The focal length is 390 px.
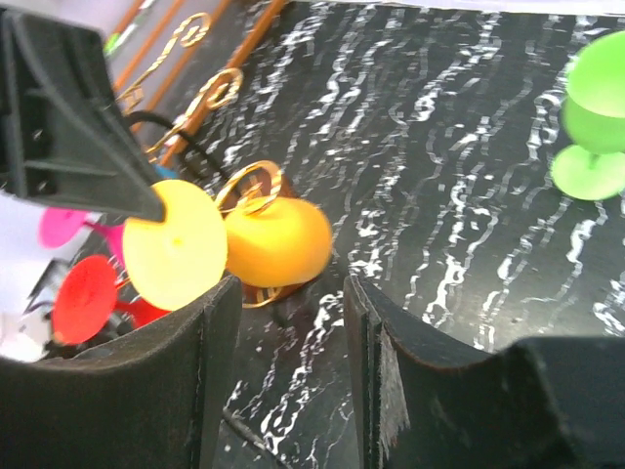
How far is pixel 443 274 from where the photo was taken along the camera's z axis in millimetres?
475

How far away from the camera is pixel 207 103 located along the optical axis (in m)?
0.750

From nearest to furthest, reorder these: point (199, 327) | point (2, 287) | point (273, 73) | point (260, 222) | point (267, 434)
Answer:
point (199, 327)
point (260, 222)
point (267, 434)
point (273, 73)
point (2, 287)

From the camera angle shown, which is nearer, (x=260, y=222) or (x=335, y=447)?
(x=260, y=222)

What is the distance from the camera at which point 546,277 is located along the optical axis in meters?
0.425

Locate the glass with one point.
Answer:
(280,241)

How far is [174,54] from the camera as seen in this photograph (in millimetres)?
812

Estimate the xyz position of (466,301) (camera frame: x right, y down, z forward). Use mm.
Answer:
(181, 75, 453)

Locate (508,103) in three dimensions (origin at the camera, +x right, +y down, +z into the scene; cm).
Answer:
(26.1, -18.1, 51.0)

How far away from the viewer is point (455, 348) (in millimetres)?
76

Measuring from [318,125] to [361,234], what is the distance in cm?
21.5

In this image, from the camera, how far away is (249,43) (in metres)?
0.769

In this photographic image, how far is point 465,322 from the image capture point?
44.6 centimetres

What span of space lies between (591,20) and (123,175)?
0.603 metres

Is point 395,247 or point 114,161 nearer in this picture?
point 114,161

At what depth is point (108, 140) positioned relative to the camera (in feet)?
0.701

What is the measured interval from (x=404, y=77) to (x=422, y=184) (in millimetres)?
189

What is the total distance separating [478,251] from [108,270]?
40.0 centimetres
